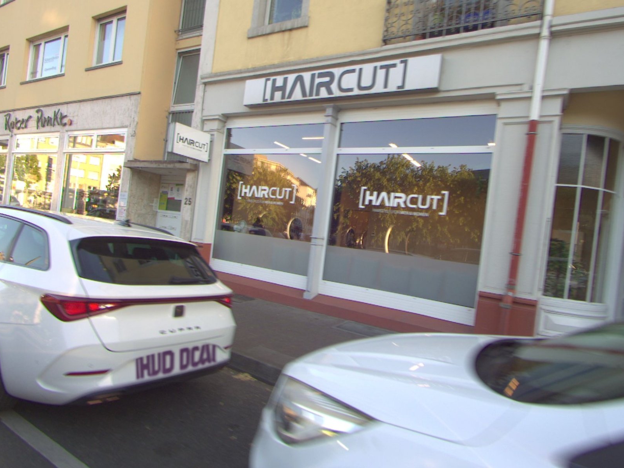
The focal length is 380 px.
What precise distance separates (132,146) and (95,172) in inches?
646

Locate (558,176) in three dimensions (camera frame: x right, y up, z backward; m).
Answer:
(3.58, 0.81, -5.47)

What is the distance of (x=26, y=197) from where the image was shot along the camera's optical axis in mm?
14660

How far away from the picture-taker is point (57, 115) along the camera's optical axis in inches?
493

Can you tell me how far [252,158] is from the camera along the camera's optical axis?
10040 millimetres

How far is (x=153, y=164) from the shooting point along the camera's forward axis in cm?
942

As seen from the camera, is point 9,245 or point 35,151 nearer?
point 9,245

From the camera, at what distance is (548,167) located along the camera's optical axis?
5.09m

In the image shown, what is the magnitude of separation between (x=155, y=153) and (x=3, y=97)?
334 inches

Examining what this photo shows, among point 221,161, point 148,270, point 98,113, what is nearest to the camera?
point 148,270

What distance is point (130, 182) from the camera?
10254 mm

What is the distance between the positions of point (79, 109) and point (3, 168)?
26.8 feet

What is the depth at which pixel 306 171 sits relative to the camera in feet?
40.2

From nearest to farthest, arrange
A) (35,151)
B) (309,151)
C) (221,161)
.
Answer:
(309,151), (221,161), (35,151)

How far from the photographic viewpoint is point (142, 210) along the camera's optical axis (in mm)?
10574

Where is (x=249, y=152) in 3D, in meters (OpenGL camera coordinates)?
(-1.33, 1.67, -8.33)

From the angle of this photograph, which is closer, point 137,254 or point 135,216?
point 137,254

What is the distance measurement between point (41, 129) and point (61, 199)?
2.75 meters

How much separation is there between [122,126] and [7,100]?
296 inches

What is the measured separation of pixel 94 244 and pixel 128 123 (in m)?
8.68

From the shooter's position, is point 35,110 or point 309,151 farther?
point 35,110

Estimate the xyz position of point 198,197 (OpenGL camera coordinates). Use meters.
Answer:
(-2.57, 0.78, -8.87)

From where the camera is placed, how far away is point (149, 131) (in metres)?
10.5
